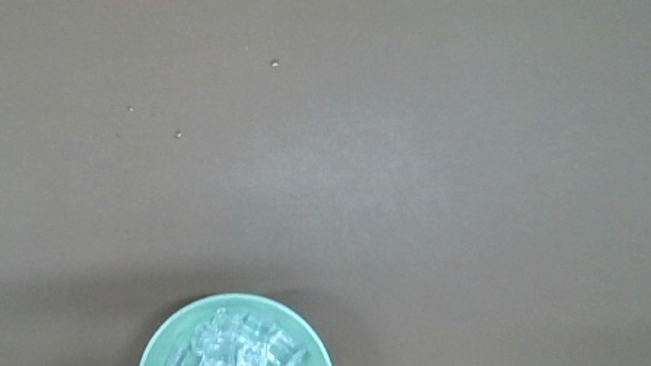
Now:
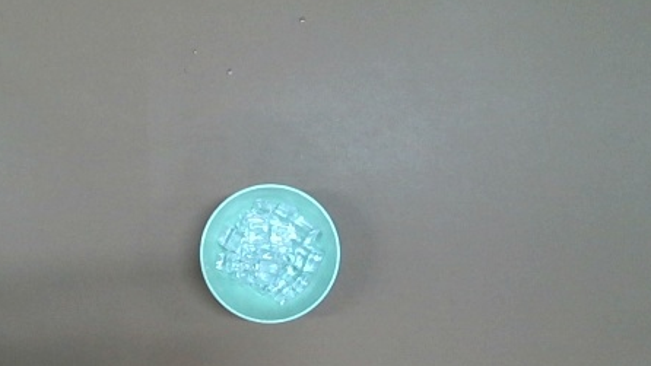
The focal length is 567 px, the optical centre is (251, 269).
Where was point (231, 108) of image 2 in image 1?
[181, 183]
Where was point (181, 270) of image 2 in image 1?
out of view
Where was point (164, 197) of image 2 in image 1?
[92, 305]
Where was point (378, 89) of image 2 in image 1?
[382, 153]
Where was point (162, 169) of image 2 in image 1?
[89, 267]
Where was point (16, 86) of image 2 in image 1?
out of view
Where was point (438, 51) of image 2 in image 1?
[461, 100]
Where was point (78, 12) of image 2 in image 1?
out of view
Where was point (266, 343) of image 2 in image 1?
out of view
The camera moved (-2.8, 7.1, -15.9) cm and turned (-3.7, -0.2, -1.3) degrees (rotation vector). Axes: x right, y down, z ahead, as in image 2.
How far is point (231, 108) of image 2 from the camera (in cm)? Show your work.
In image 1: (181, 183)
Lens distortion: small
Corrected for the turn = (181, 183) rotated by (3.7, 0.2, 1.3) degrees = (185, 144)
Disparity in x = 185 - 231 = -46 px
Pixels from centre = 185 - 251 = -66 px
Depth = (focal length · move right - pixels from centre · move ahead) / disparity = (567 · (-2.8) - (-66) · (-15.9)) / (-46) = (-1587.6 - 1049.4) / (-46) = -2637 / (-46) = 57.3 cm
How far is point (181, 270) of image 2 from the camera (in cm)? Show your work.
In image 1: out of view, so can't triangulate
Depth ≈ 59.9 cm
